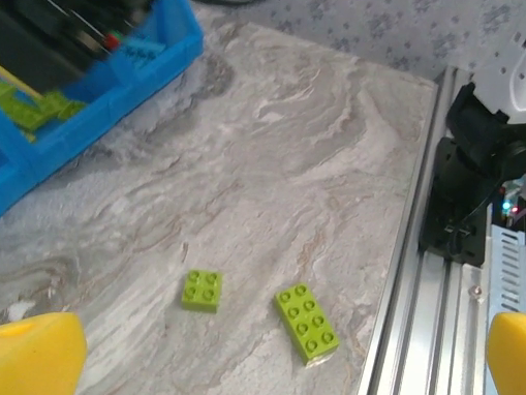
How long is the lime green lego at (311,333)? (in cm) Digits only. Answer: 6.4
Does the lime green lego at (311,333) measure less than 6.5 centimeters from side to side? Answer: Yes.
